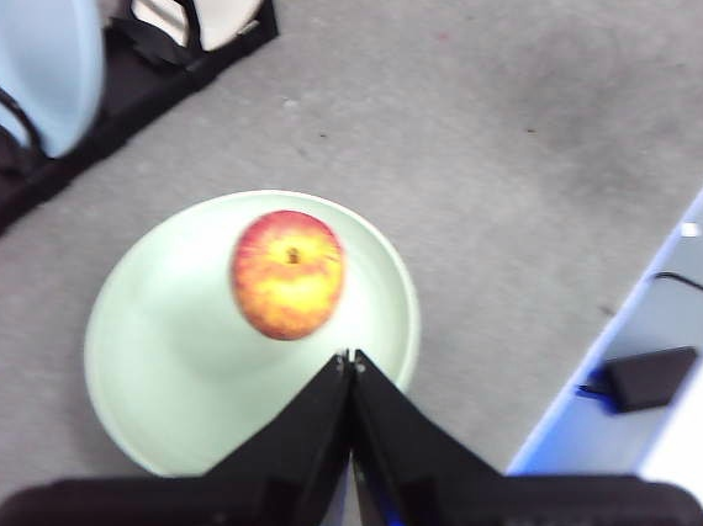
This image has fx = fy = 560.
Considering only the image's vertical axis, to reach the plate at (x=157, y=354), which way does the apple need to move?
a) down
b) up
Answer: a)
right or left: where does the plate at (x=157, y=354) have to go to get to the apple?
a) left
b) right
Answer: b)
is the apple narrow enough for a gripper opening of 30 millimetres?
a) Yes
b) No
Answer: b)
